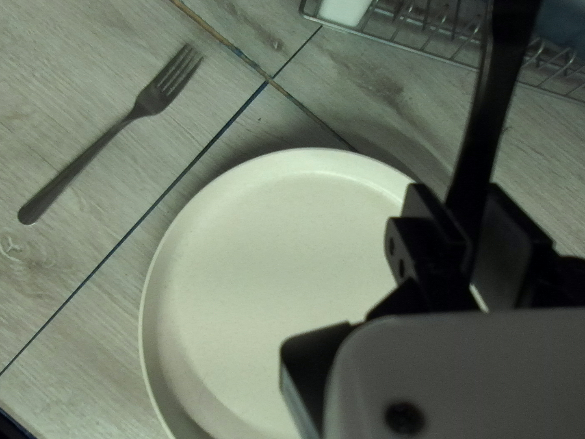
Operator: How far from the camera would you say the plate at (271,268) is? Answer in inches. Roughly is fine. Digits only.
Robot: 13
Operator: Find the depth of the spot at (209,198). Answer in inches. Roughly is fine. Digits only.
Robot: 12
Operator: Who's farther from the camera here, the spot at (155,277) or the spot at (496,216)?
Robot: spot at (155,277)
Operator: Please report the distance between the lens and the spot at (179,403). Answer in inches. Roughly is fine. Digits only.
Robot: 12
